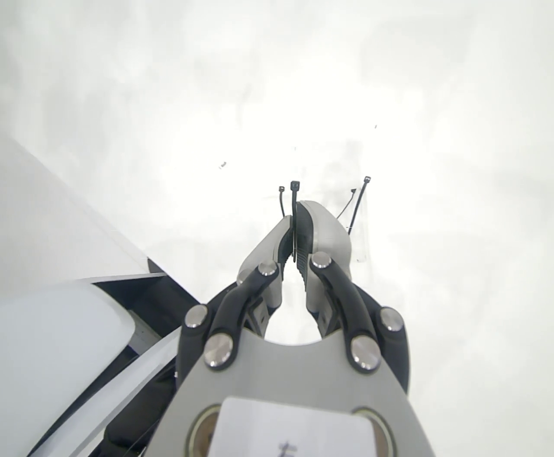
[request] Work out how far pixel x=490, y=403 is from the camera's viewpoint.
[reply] 0.206 metres
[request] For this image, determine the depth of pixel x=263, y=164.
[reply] 0.213 metres
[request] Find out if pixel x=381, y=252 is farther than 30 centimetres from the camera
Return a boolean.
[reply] False
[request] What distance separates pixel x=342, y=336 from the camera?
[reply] 0.062 metres
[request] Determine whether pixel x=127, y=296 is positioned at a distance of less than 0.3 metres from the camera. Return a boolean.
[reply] False
